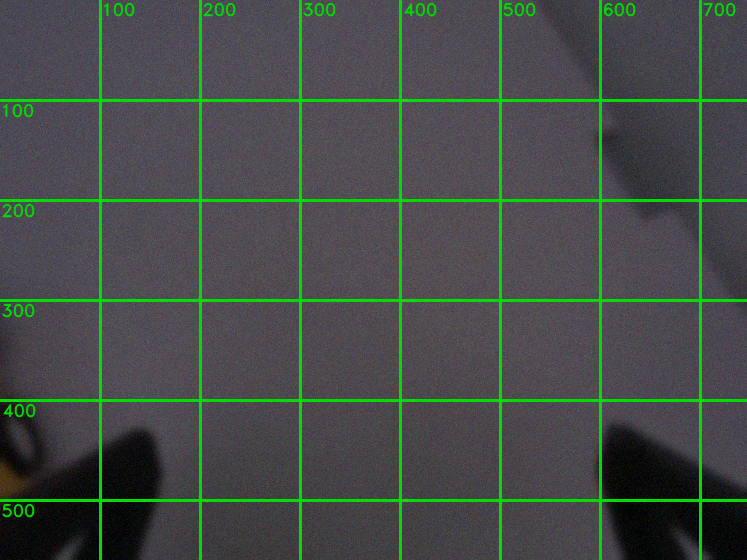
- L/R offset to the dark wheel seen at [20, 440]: Left by 12.0cm.
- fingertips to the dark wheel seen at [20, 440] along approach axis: 4.4cm.
